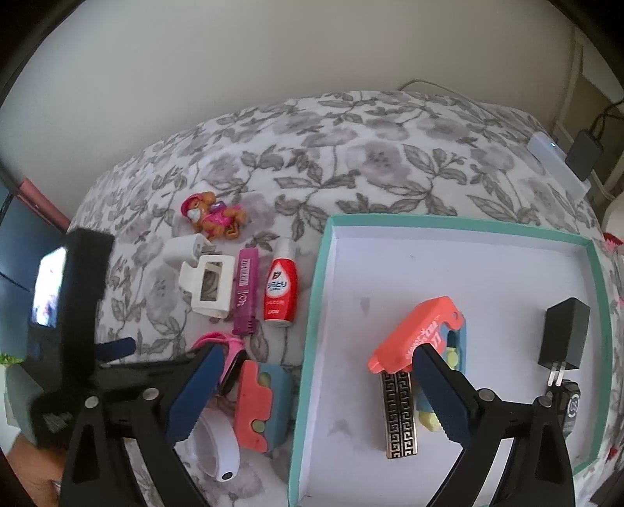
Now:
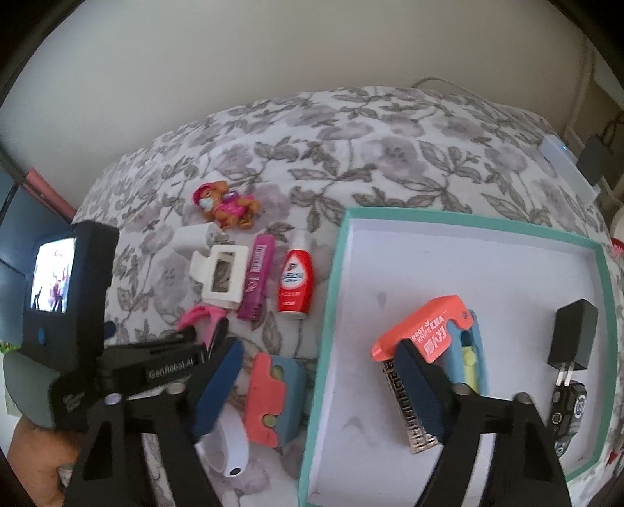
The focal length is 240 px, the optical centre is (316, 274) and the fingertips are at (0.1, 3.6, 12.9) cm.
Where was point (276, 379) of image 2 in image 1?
[263, 385]
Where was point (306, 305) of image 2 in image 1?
[290, 312]
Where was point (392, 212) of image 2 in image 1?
[375, 218]
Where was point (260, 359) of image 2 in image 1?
[248, 366]
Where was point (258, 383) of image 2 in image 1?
[246, 389]
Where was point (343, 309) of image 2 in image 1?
[327, 315]
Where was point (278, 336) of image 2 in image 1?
[265, 344]
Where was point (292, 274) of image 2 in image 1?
[276, 283]
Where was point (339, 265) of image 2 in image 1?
[321, 273]
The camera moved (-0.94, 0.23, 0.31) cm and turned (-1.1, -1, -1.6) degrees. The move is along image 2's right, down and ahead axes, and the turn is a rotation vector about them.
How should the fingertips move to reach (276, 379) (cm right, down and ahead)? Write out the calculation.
In image 1: (263, 385)
Lens distortion: too large to triangulate
Depth ≈ 15.9 cm
Right of the camera ≈ -2.8 cm
Down from the camera ≈ 7.5 cm
From the fingertips = (right, down, depth) - fingertips = (-2.8, 7.5, 15.9) - (0.1, 3.6, 12.9) = (-2.9, 3.9, 3.0) cm
If I closed now, would that point be between the fingertips? no
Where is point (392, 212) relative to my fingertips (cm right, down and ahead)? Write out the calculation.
In image 1: (375, 218)
Lens distortion: too large to triangulate
Depth ≈ 17.8 cm
Right of the camera ≈ 6.0 cm
Down from the camera ≈ -4.9 cm
From the fingertips = (right, down, depth) - fingertips = (6.0, -4.9, 17.8) - (0.1, 3.6, 12.9) = (5.9, -8.5, 4.9) cm
If I closed now, would that point be between the fingertips? no
